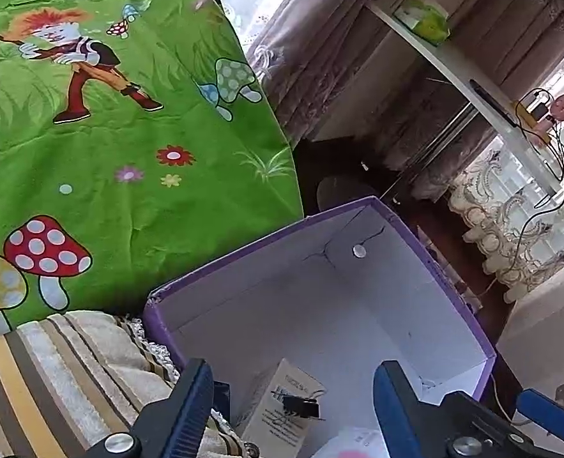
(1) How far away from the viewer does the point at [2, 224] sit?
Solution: 224 mm from the camera.
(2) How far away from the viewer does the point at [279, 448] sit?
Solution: 279 mm from the camera.
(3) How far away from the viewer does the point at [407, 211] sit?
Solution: 1781 mm from the camera.
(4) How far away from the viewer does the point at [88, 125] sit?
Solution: 320 mm from the camera.
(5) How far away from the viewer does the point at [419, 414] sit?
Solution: 83 mm from the camera.
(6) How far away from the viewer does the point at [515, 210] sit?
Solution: 1440 mm from the camera.
